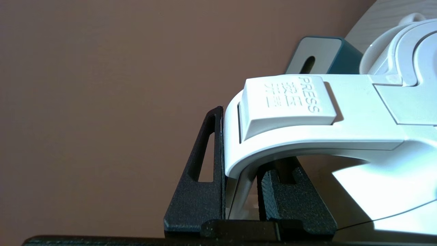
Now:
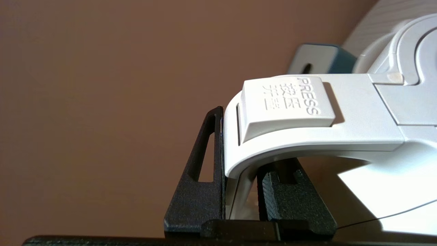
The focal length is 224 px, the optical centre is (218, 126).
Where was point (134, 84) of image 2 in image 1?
[134, 68]
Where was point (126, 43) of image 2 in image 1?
[127, 24]
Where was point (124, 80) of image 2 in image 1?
[124, 63]
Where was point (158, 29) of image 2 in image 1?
[162, 10]
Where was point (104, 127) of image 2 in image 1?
[101, 112]
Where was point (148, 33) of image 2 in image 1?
[151, 14]
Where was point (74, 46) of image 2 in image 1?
[71, 24]
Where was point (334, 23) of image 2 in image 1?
[338, 15]
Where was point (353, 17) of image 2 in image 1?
[356, 10]
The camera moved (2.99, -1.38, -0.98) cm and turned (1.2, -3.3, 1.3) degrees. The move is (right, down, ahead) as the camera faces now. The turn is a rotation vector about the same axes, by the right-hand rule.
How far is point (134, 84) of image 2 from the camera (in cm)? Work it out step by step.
Match in image 1: (134, 68)
Lens distortion: small
With the camera's turn undone = (134, 68) rotated by (-1.2, 3.3, -1.3) degrees = (148, 76)
Disparity in x = 148 - 134 = 14 px
Pixels from centre = 148 - 218 = -70 px
Depth = (focal length * move right - pixels from centre * move ahead) / disparity = (224 * 2.99 - (-70) * (-0.98)) / 14 = (669.76 - 68.6) / 14 = 601.16 / 14 = 42.9 cm
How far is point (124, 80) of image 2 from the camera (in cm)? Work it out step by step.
Match in image 1: (124, 63)
Lens distortion: small
With the camera's turn undone = (124, 63) rotated by (-1.2, 3.3, -1.3) degrees = (138, 71)
Disparity in x = 138 - 124 = 14 px
Pixels from centre = 138 - 218 = -80 px
Depth = (focal length * move right - pixels from centre * move ahead) / disparity = (224 * 2.99 - (-80) * (-0.98)) / 14 = (669.76 - 78.4) / 14 = 591.36 / 14 = 42.2 cm
